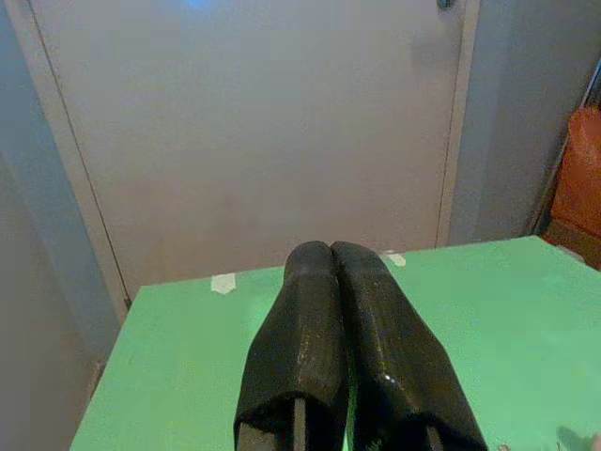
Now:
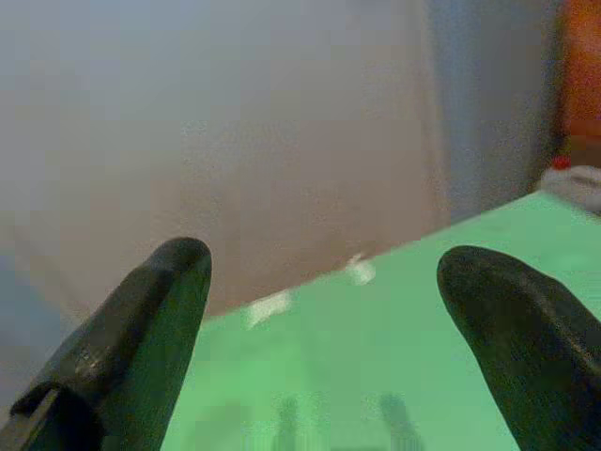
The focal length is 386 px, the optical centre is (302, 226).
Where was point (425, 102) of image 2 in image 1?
[448, 161]
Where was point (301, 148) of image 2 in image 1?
[344, 173]
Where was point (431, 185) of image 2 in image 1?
[438, 231]
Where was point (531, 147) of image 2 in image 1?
[523, 220]
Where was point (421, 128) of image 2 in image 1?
[440, 181]
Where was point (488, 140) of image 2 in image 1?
[490, 205]
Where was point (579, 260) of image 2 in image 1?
[563, 278]
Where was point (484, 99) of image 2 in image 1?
[493, 170]
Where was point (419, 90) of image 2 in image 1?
[445, 150]
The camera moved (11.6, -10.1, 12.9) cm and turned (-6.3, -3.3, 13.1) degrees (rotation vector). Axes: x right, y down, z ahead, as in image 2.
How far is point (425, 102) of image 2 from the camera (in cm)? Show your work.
Match in image 1: (448, 161)
Lens distortion: small
Corrected for the turn = (448, 161) rotated by (6.3, 3.3, -13.1) degrees = (454, 78)
Parallax in x = 454 − 425 = 29 px
Pixels from centre = 454 − 302 = 152 px
Depth = (focal length × move right − pixels from centre × move ahead) ÷ parallax = (386 × 11.6 − 152 × 12.9) ÷ 29 = (4477.6 − 1960.8) ÷ 29 = 2516.8 ÷ 29 = 86.8 cm
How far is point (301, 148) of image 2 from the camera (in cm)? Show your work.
Match in image 1: (344, 173)
Lens distortion: small
Corrected for the turn = (344, 173) rotated by (6.3, 3.3, -13.1) degrees = (349, 118)
Parallax in x = 349 − 301 = 48 px
Pixels from centre = 349 − 302 = 47 px
Depth = (focal length × move right − pixels from centre × move ahead) ÷ parallax = (386 × 11.6 − 47 × 12.9) ÷ 48 = (4477.6 − 606.3) ÷ 48 = 3871.3 ÷ 48 = 80.7 cm
